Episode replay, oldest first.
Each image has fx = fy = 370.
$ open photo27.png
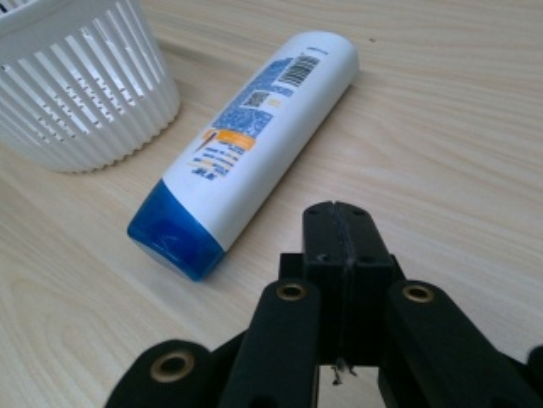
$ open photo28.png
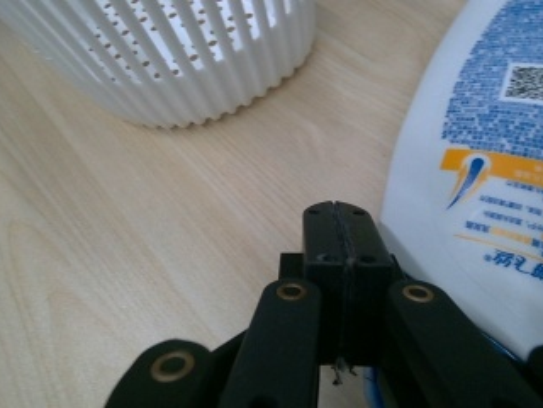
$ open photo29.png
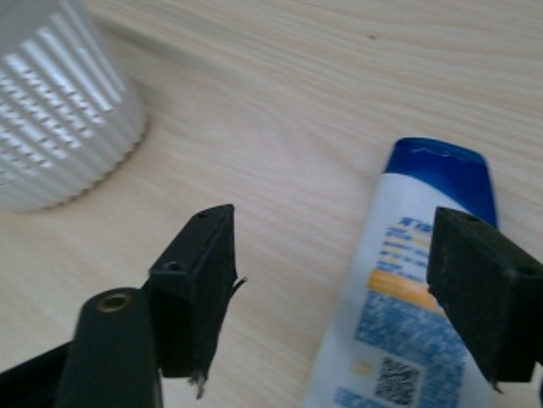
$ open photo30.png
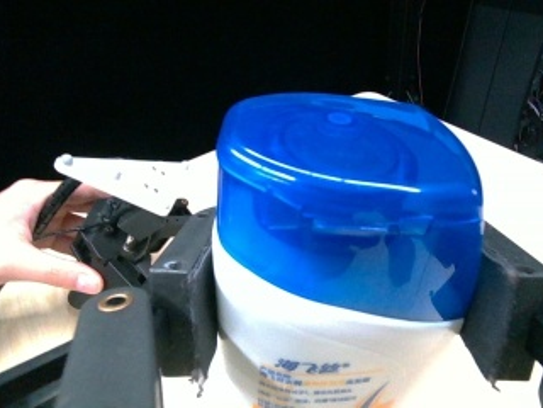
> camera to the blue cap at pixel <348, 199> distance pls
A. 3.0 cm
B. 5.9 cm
B
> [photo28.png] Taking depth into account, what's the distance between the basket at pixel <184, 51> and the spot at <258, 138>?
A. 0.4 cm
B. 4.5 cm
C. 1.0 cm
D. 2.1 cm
B
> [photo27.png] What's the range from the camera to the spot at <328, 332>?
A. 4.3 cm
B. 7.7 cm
B
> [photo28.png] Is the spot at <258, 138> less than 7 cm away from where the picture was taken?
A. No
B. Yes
A
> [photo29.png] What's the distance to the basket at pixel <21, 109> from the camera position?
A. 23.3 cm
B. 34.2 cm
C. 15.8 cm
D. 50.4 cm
C
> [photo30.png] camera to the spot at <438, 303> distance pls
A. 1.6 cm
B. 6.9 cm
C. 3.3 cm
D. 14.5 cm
B
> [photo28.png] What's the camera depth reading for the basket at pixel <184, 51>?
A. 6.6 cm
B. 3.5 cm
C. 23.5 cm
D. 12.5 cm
D
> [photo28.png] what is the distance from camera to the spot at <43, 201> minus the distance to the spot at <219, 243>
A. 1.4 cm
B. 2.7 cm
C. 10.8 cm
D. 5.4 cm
B
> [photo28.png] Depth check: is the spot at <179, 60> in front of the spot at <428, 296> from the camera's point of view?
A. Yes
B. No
B
